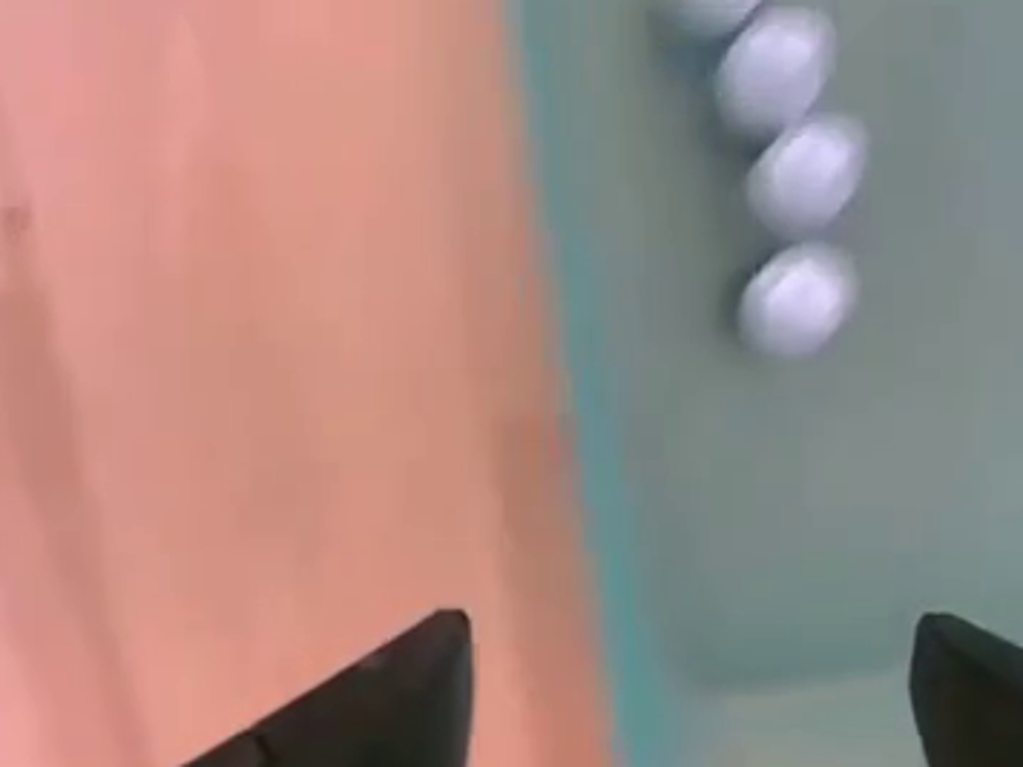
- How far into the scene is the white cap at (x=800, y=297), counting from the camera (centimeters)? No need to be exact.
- about 17 cm
